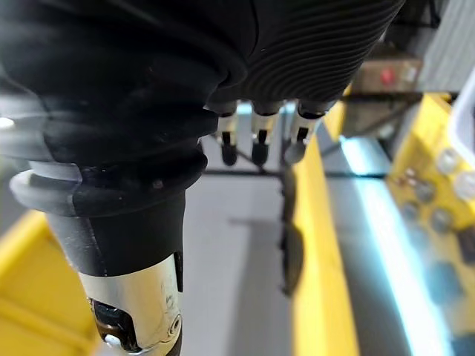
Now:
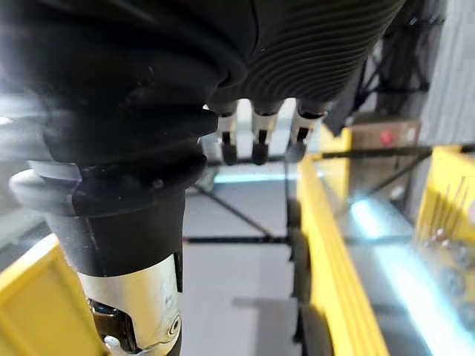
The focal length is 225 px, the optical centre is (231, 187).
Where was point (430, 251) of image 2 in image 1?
[399, 187]
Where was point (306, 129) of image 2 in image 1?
on the gripper
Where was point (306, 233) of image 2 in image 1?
[296, 171]
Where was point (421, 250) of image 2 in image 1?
[393, 185]
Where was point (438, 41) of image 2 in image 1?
out of view
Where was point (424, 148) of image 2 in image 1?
[416, 94]
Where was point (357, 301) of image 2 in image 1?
[327, 223]
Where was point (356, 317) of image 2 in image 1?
[324, 233]
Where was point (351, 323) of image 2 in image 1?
[320, 237]
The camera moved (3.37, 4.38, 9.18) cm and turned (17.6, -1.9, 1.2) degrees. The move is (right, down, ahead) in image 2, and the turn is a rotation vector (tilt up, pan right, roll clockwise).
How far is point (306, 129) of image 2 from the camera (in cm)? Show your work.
Same point in image 1: it moves with the camera, so can't triangulate
Estimated depth ≈ 13.2 cm
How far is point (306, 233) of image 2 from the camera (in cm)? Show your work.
Same point in image 1: (296, 171)
Lens distortion: small
Corrected for the turn = (296, 171) rotated by (-17.6, 1.9, -1.2) degrees = (306, 240)
Shift in y = 240 - 233 = 7 px, too small to triangulate
Estimated depth ≈ 64.1 cm
